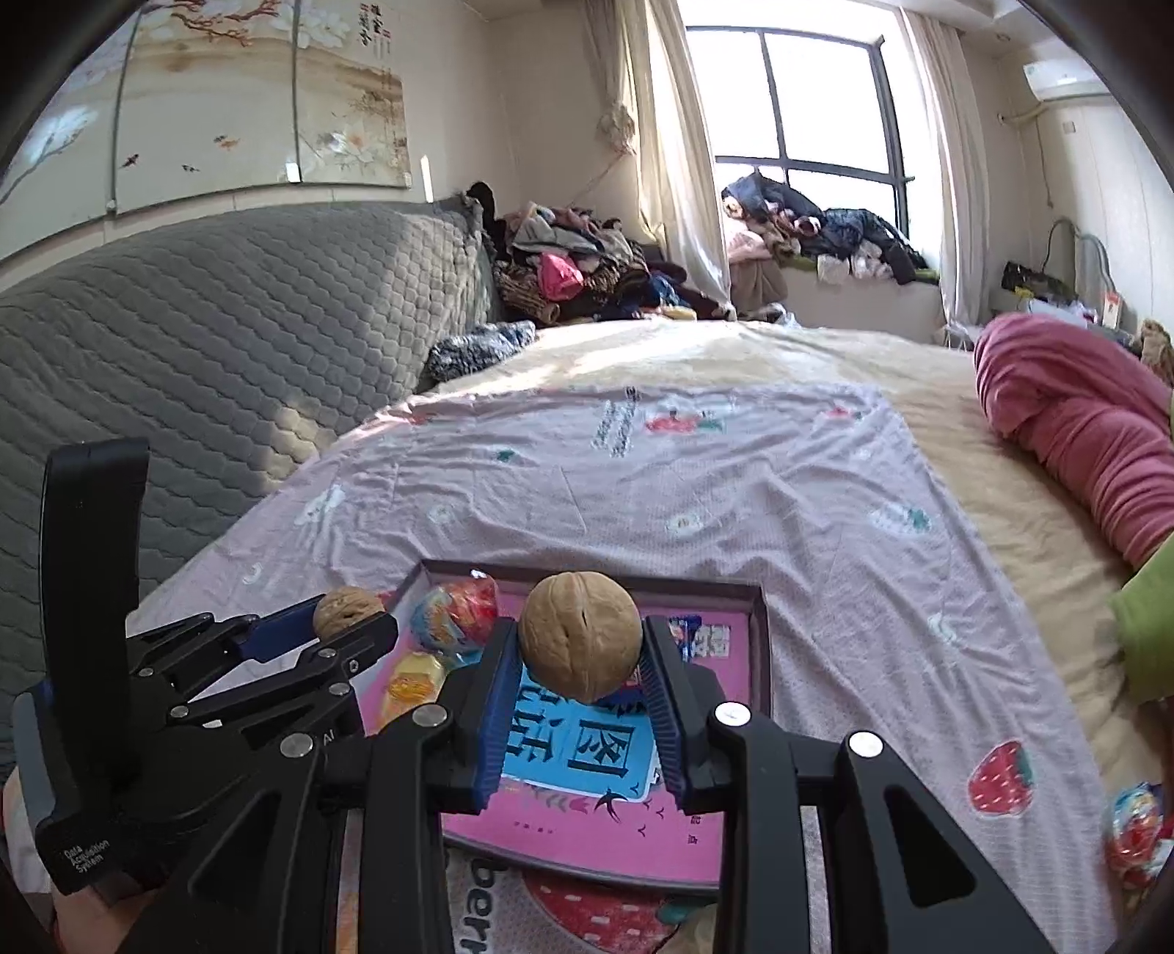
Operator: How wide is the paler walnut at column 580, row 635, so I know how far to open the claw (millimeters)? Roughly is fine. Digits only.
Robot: 31
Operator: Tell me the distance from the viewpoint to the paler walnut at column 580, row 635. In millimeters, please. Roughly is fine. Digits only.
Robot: 106
